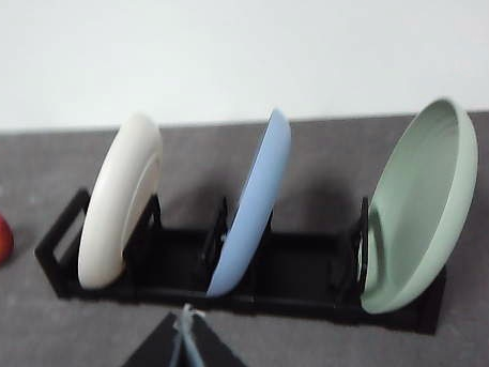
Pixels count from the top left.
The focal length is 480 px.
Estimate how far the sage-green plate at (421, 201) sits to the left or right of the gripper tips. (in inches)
right: 8.5 in
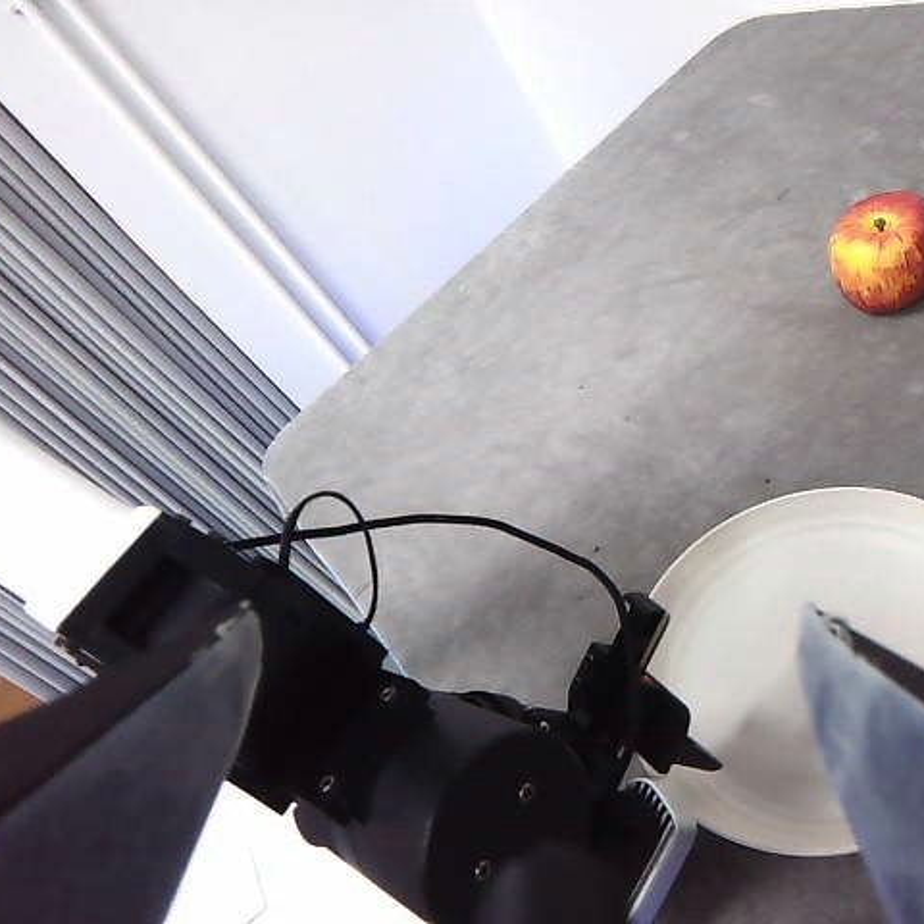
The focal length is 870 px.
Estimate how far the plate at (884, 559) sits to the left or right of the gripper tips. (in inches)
right: 7.2 in
